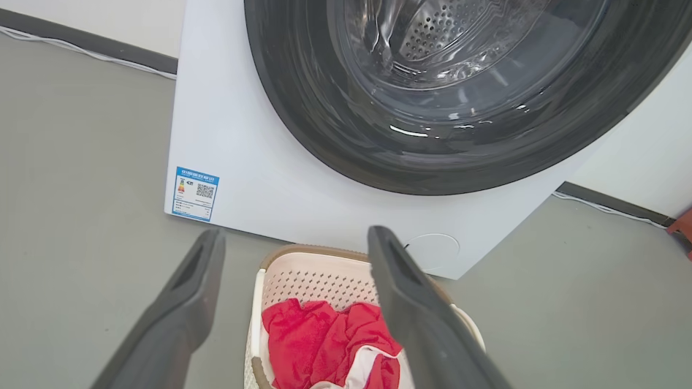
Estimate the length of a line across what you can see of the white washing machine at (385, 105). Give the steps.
Actual span ≈ 60.0 cm
Edge pixels: (175, 105), (636, 105)
Span in pixels = 636 - 175 = 461 px
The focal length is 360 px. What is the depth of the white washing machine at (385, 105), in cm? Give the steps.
Depth = focal length * actual span / span in pixels = 360 * 60.0 / 461 = 46.9 cm
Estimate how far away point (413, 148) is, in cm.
54.6
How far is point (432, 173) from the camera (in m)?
0.557
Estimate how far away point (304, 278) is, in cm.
56.9
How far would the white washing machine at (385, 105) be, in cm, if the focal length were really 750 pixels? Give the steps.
Depth = focal length * actual span / span in pixels = 750 * 60.0 / 461 = 97.6 cm
